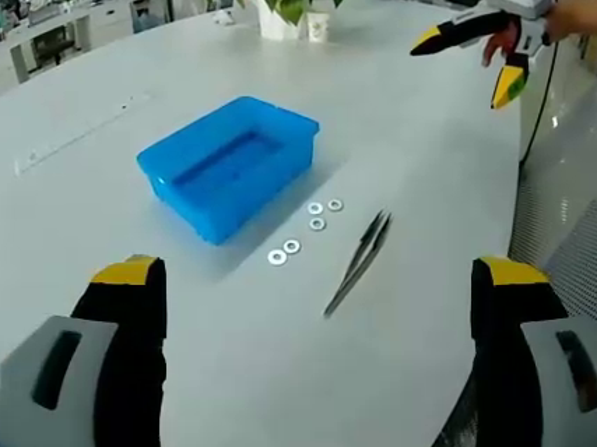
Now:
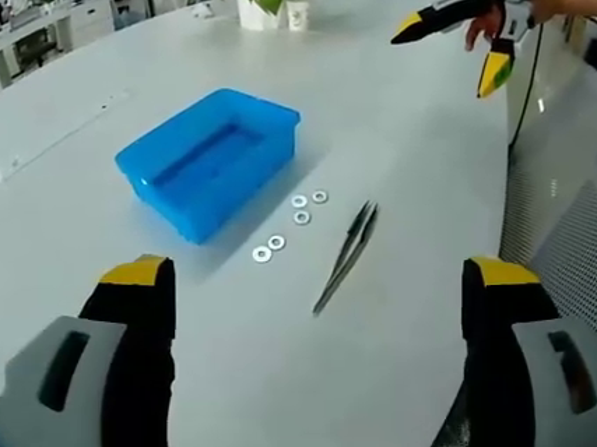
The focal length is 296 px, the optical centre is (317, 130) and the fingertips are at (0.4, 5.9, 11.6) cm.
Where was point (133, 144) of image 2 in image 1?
[155, 145]
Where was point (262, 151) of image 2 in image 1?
[280, 158]
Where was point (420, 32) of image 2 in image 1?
[438, 45]
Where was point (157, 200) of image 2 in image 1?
[176, 200]
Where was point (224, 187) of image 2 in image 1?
[243, 191]
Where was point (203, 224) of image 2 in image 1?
[222, 225]
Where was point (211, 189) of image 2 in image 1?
[231, 192]
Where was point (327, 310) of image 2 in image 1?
[338, 313]
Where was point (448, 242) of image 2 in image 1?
[457, 252]
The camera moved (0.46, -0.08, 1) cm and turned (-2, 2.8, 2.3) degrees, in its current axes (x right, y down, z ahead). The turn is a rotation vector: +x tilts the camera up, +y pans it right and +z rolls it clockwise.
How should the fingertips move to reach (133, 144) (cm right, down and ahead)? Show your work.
Match in image 1: (155, 145)
Lens distortion: too large to triangulate
Depth by eye ≈ 25.7 cm
Right of the camera ≈ -18.6 cm
Down from the camera ≈ 1.5 cm
From the fingertips = (right, down, depth) - fingertips = (-18.6, 1.5, 25.7) - (0.4, 5.9, 11.6) = (-19.0, -4.4, 14.1) cm
Is that point where the fingertips would close? no
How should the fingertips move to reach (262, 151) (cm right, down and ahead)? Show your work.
Match in image 1: (280, 158)
Lens distortion: small
Without the rotation = (280, 158) rotated by (2, -2.8, -2.3) degrees = (266, 150)
Parallax in x = 266 - 262 = 4 px, too small to triangulate
Depth by eye ≈ 27.1 cm
Right of the camera = (x - centre x) * depth / focal length = (262 - 317) * 27.1 / 296 = -5.0 cm
Down from the camera = (y - centre y) * depth / focal length = (151 - 130) * 27.1 / 296 = 1.9 cm
From the fingertips = (right, down, depth) - fingertips = (-5.0, 1.9, 27.1) - (0.4, 5.9, 11.6) = (-5.4, -4.0, 15.5) cm
Is that point where the fingertips would close? no
